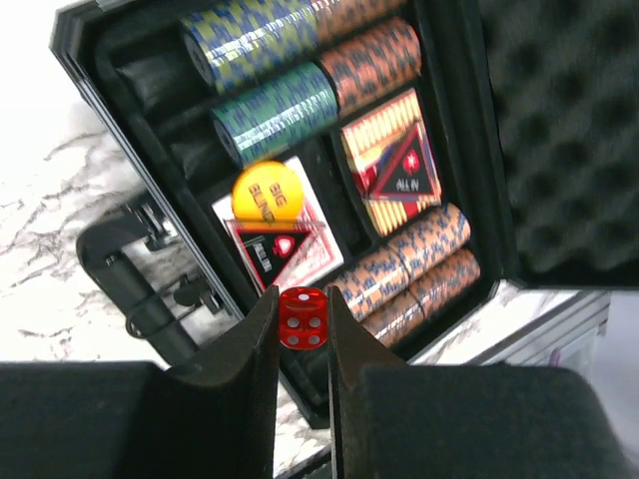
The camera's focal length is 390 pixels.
Prompt: How far should the jaws open to grab the yellow disc?
(1) 1.9 in (2) 3.6 in
Response: 1

Prompt: Could you work out the distance between the yellow disc located at (267, 194) and the red die located at (303, 304)?
(1) 24.2 in (2) 11.1 in (3) 52.8 in (4) 5.1 in
Response: 4

Prompt: At what distance from the camera does the yellow disc appear?
(1) 17.2 in (2) 9.9 in (3) 5.8 in
Response: 2

